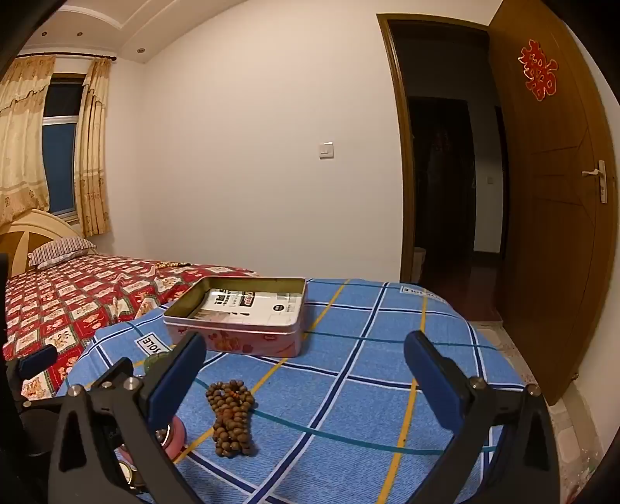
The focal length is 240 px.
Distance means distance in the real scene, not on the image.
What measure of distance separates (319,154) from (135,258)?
2.104 metres

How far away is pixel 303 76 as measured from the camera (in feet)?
3.829

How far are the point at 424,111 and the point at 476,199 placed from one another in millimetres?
1245

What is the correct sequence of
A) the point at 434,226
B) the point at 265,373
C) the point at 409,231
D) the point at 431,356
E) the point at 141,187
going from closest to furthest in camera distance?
the point at 431,356 → the point at 265,373 → the point at 409,231 → the point at 141,187 → the point at 434,226

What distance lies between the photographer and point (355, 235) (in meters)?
1.373

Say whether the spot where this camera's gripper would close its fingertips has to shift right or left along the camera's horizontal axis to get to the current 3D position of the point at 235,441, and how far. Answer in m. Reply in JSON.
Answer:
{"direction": "left", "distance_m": 0.057}

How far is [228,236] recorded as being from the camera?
1685 millimetres

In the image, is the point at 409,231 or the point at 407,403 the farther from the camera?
the point at 409,231

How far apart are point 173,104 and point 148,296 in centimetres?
208.1

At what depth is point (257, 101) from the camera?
4.340ft

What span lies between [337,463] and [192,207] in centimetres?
194.9

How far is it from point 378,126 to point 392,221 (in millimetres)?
558

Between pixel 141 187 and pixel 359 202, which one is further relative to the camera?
pixel 141 187

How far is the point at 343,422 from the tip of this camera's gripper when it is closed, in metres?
0.122

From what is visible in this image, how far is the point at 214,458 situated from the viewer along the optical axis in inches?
5.41

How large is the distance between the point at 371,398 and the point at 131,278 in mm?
735

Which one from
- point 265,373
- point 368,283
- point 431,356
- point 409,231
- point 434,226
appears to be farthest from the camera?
point 434,226

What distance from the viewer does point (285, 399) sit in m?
0.213

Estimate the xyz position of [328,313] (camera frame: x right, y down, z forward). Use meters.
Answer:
(0.040, 0.079, 0.375)

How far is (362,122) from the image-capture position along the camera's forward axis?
115.6cm

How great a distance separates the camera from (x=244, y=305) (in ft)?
1.339

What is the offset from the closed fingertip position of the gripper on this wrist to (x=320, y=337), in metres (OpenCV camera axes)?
(0.024, 0.064, 0.189)

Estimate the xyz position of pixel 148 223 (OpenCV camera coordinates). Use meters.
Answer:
(-1.552, -0.416, 2.012)

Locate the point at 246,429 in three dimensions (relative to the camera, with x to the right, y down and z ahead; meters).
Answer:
(-0.048, 0.142, 0.164)

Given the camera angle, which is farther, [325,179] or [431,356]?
[325,179]

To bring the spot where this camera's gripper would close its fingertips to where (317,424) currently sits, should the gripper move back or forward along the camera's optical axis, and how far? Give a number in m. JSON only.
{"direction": "forward", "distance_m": 0.049}

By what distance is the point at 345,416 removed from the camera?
184 millimetres
